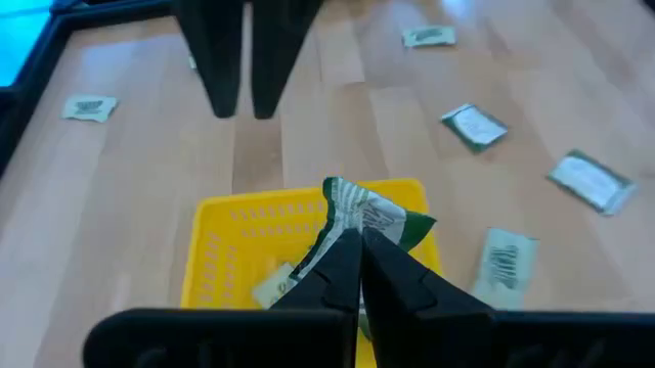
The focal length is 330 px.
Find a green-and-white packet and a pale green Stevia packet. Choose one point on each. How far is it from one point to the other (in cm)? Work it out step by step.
Green-and-white packet: at (510, 248), depth ~ 24.7 cm
Pale green Stevia packet: at (604, 188), depth ~ 26.2 cm
Gap across the image ~ 9.6 cm
Depth gap = 26.2 - 24.7 = 1.5 cm
Distance = sqrt(gap across the image**2 + depth gap**2) = sqrt(9.6**2 + 1.5**2) = 9.7 cm
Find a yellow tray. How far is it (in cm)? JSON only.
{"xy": [256, 229], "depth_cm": 26.0}
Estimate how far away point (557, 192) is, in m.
0.267
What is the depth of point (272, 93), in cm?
13.9
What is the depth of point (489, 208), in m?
0.267
